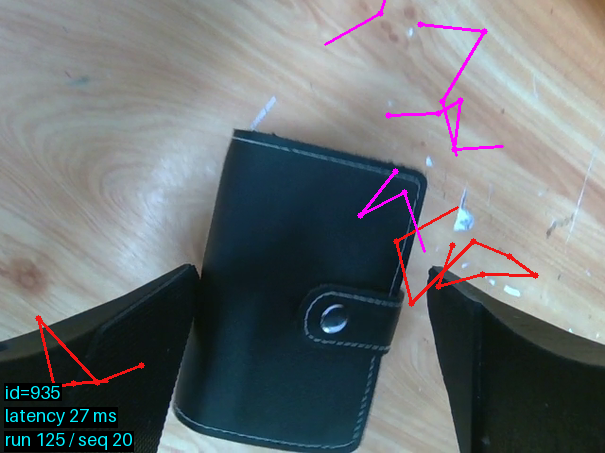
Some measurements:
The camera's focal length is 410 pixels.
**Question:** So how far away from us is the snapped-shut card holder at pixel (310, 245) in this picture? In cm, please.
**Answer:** Seen from the camera, the snapped-shut card holder at pixel (310, 245) lies at a depth of 13.4 centimetres.

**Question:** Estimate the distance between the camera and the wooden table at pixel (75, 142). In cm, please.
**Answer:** Relative to the camera, the wooden table at pixel (75, 142) sits at a depth of 15.2 centimetres.

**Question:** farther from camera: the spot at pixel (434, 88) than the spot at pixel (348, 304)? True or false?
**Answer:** True.

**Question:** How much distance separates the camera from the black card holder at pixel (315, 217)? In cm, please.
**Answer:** The distance from the camera to the black card holder at pixel (315, 217) is 13.3 centimetres.

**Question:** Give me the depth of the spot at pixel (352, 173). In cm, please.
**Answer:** From where the picture was taken, the spot at pixel (352, 173) is about 13.2 centimetres away.

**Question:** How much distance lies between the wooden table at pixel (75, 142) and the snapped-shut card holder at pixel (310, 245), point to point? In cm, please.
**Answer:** The snapped-shut card holder at pixel (310, 245) lies at a distance from the wooden table at pixel (75, 142) of about 9.5 centimetres.

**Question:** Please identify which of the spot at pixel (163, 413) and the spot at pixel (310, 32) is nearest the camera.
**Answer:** Depth-wise, of the spot at pixel (163, 413) and the spot at pixel (310, 32), the nearer is the spot at pixel (163, 413).

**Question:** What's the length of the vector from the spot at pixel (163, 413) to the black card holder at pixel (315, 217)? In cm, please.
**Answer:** A string stretched from the spot at pixel (163, 413) to the black card holder at pixel (315, 217) would measure 7.4 centimetres.

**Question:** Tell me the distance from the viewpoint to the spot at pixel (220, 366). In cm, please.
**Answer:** Looking through the camera, the spot at pixel (220, 366) is about 13.8 centimetres away.

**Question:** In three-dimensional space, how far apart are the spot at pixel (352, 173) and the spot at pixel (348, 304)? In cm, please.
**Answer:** distance from the spot at pixel (352, 173) to the spot at pixel (348, 304) is roughly 4.3 centimetres

